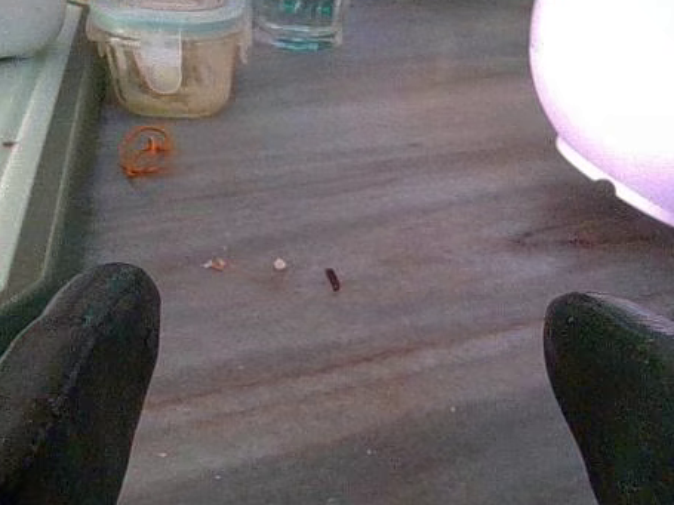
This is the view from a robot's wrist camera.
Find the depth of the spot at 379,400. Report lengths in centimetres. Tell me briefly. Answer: 14.1 centimetres from the camera.
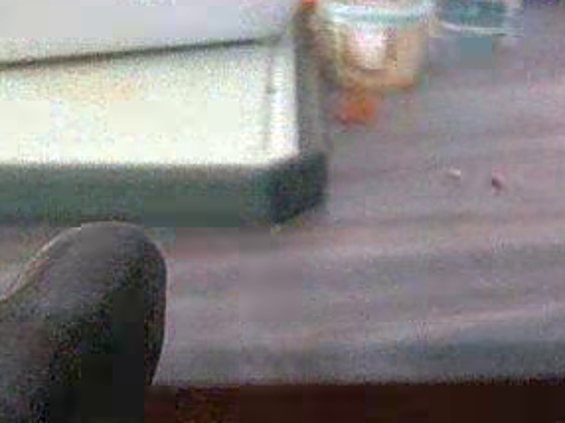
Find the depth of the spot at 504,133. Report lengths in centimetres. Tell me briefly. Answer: 37.9 centimetres from the camera.
